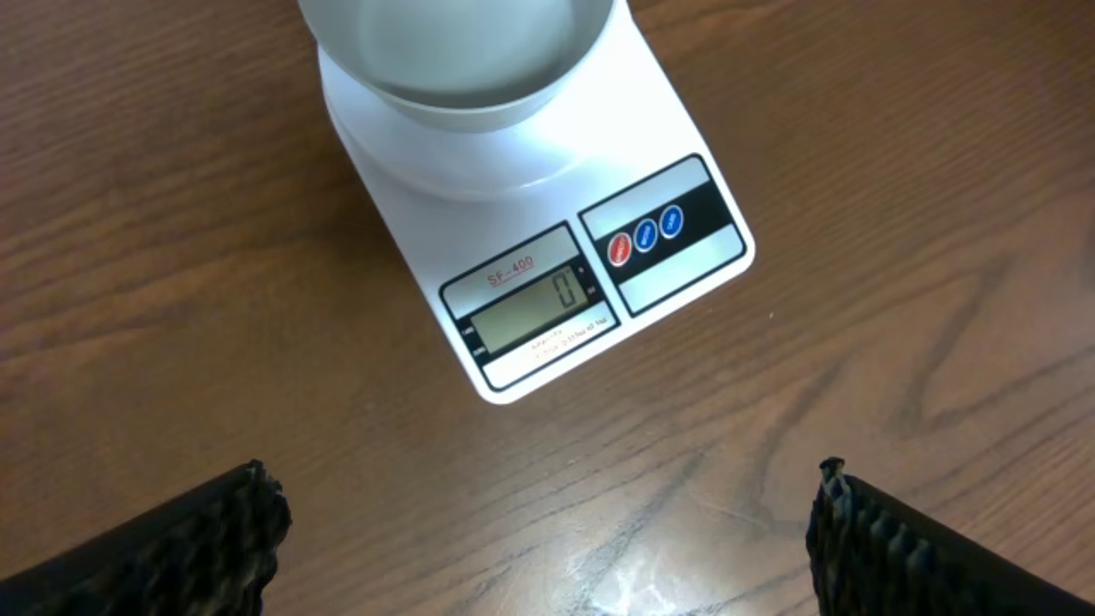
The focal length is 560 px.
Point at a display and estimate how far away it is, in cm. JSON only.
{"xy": [553, 298], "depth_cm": 25.7}
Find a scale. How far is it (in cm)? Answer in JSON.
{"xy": [565, 221], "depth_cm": 25.9}
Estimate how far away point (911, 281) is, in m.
0.292
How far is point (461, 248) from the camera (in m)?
0.252
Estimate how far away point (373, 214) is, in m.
0.273
